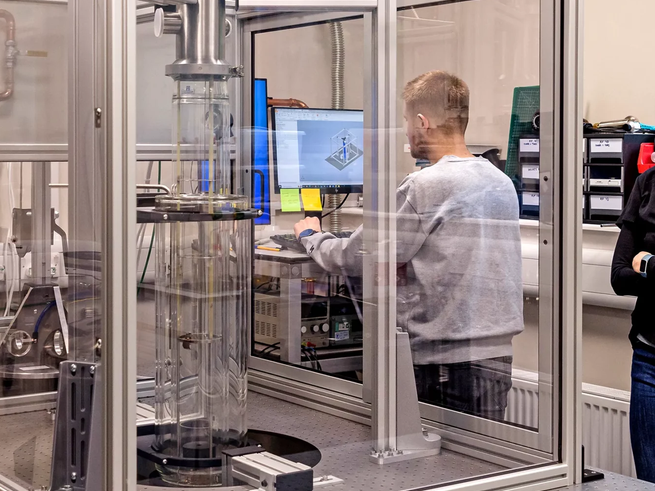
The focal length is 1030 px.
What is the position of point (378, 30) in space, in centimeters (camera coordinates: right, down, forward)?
(8, -32, 156)

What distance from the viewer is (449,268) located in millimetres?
1639

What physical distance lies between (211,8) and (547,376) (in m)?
0.78

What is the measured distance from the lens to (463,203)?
1.63 m

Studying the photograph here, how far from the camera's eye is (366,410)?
5.65ft

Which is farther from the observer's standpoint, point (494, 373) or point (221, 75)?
point (494, 373)

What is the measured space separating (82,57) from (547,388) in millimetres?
896

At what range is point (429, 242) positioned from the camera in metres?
1.62

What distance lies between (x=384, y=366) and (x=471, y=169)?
0.35 meters

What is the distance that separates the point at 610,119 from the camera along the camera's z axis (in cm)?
335

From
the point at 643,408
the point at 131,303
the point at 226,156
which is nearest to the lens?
the point at 131,303

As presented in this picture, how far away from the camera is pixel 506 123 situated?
1.63 m

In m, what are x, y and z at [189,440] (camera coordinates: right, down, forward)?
(-0.20, 0.28, 1.48)

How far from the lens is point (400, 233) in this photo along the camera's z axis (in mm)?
1618

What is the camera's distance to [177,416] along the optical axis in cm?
146

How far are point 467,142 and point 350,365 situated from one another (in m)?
0.43

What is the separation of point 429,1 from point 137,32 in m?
0.53

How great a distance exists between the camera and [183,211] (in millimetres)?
1391

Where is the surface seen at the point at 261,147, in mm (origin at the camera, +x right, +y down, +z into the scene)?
(-96, -143, 1501)

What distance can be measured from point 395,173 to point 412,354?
0.99 ft

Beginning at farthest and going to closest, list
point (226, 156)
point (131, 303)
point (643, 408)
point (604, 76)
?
point (604, 76) → point (643, 408) → point (226, 156) → point (131, 303)

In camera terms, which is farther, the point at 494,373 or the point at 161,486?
the point at 494,373
